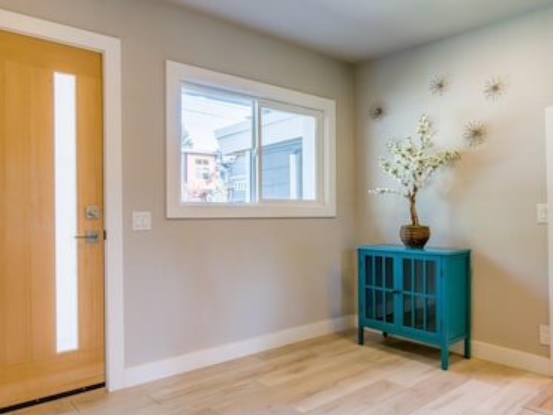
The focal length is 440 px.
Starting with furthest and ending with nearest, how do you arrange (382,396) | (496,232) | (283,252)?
(283,252)
(496,232)
(382,396)

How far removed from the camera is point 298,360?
3233mm

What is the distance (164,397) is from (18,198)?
1.39 metres

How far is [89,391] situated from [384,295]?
2109 millimetres

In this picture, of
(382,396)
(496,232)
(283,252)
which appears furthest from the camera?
(283,252)

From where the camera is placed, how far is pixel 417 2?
280 centimetres

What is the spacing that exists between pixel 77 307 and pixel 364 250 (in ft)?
6.82

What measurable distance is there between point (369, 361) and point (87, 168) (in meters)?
2.29

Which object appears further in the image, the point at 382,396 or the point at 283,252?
the point at 283,252

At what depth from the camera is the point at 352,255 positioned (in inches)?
163

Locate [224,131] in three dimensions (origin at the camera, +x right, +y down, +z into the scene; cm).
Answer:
(-39, -59, 343)

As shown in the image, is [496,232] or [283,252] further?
[283,252]

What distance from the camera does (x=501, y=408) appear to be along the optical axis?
7.60ft

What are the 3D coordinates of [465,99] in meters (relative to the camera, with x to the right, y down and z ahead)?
(1.45, -0.82, 3.22)

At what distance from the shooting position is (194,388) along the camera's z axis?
2784 mm

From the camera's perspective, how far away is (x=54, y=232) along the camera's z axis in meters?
2.65

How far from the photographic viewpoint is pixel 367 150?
402 cm

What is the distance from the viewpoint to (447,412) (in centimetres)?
229

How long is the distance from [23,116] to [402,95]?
276 cm

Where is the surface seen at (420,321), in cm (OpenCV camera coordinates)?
(106, 84, 312)

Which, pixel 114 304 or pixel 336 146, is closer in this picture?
pixel 114 304

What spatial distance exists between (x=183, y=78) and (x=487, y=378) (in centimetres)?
288

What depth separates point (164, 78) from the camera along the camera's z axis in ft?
9.93
